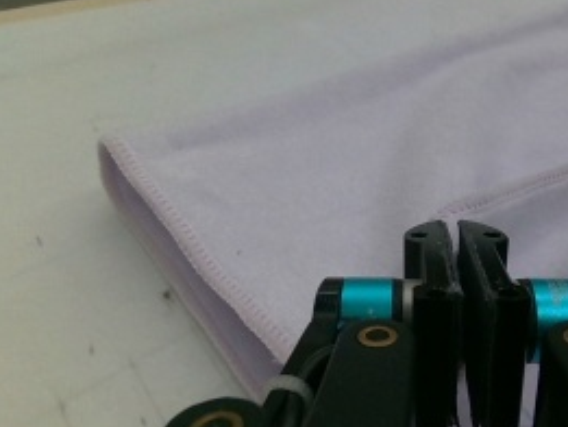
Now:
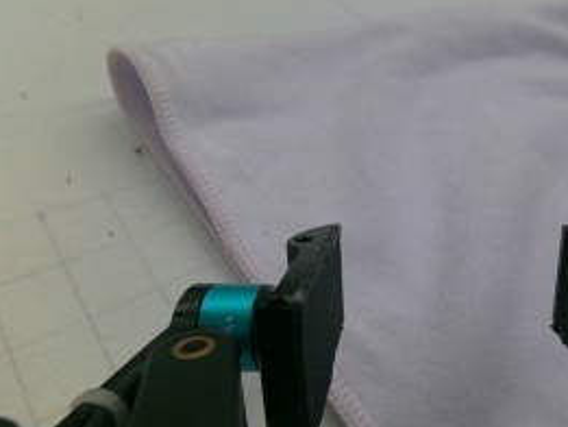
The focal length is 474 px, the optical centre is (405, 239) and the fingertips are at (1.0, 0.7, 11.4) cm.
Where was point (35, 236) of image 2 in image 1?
out of view
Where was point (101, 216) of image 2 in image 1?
[130, 396]
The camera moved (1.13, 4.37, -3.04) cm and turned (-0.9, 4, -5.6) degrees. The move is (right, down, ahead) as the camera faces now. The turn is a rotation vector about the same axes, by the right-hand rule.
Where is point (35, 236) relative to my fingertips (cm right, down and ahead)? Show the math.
Same point in image 1: out of view, so can't triangulate
Estimated depth: about 15.3 cm
Right of the camera: about -12.1 cm
Down from the camera: about -0.1 cm
From the fingertips = (right, down, depth) - fingertips = (-12.1, -0.1, 15.3) - (1.0, 0.7, 11.4) = (-13.1, -0.8, 3.9) cm
Between the fingers? no
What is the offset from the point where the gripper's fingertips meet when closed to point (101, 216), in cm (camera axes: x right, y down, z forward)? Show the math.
Same point in image 1: (130, 396)
Lens distortion: small
With the camera's turn undone = (130, 396) rotated by (0.9, -4, 5.6) degrees = (71, 364)
Shift in y = 364 - 216 = 148 px
Pixels from centre = 364 - 239 = 125 px
Depth = (focal length * move down - pixels from centre * move ahead) / shift = (474 * 4.37 - 125 * (-3.04)) / 148 = (2071.38 - (-380)) / 148 = 2451.38 / 148 = 16.6 cm
Right of the camera: about -10.8 cm
Down from the camera: about -0.8 cm
From the fingertips = (right, down, depth) - fingertips = (-10.8, -0.8, 16.6) - (1.0, 0.7, 11.4) = (-11.8, -1.5, 5.2) cm
Between the fingers? no
